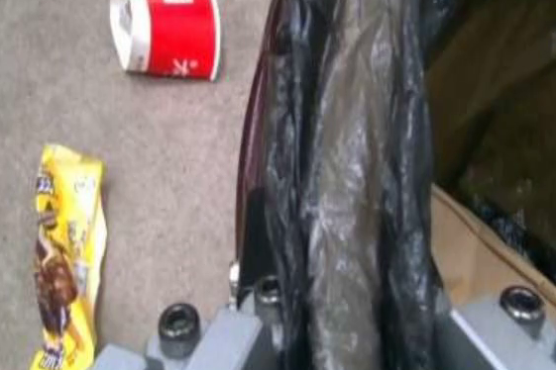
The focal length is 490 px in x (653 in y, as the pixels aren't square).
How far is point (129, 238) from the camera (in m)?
0.507
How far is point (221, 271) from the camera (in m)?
0.499
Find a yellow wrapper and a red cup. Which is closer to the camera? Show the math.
Yellow wrapper: at (64, 262), depth ≈ 44.6 cm
Red cup: at (168, 22), depth ≈ 57.9 cm
Depths: 44.6 < 57.9
Closer to the camera: yellow wrapper
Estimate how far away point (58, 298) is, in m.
0.424
